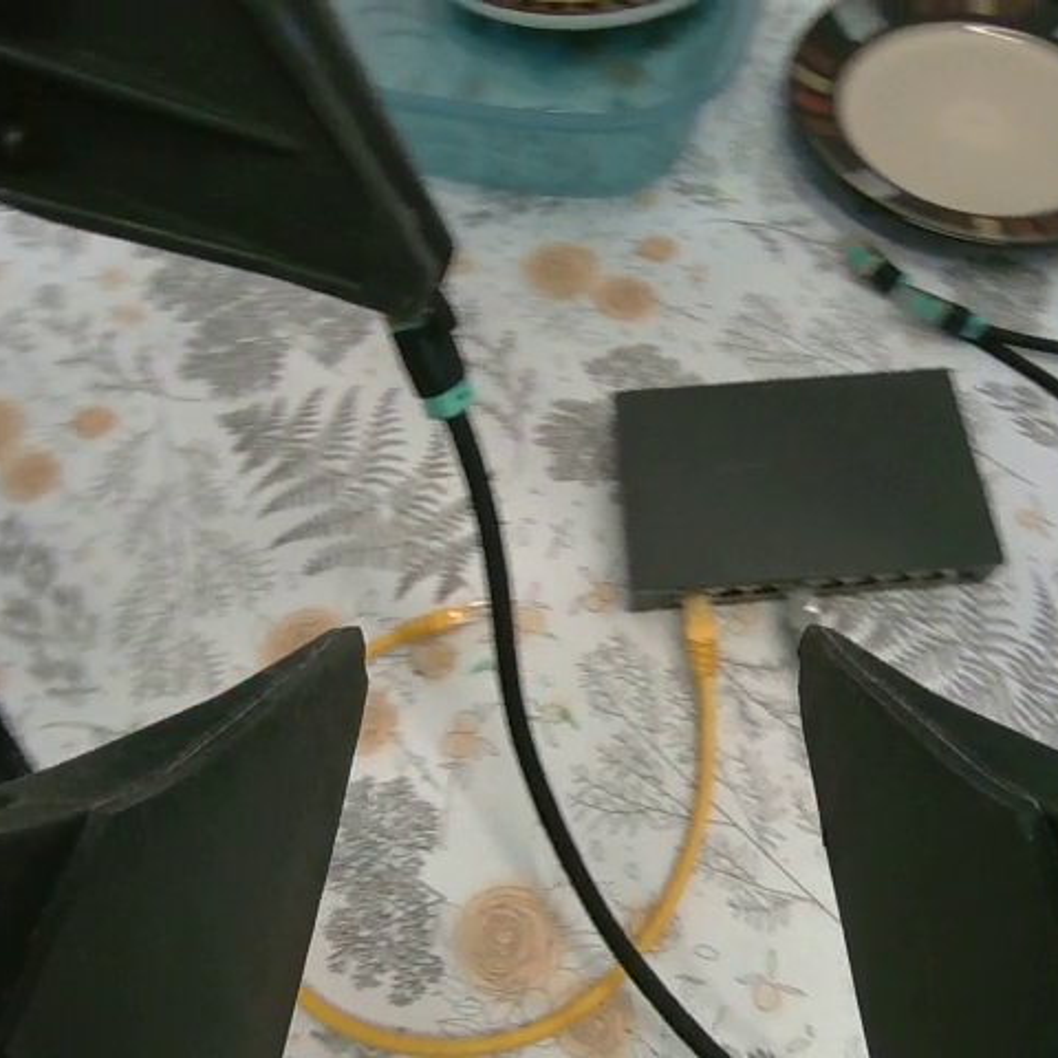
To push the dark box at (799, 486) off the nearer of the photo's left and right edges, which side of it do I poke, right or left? left
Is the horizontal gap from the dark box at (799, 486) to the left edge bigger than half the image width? yes
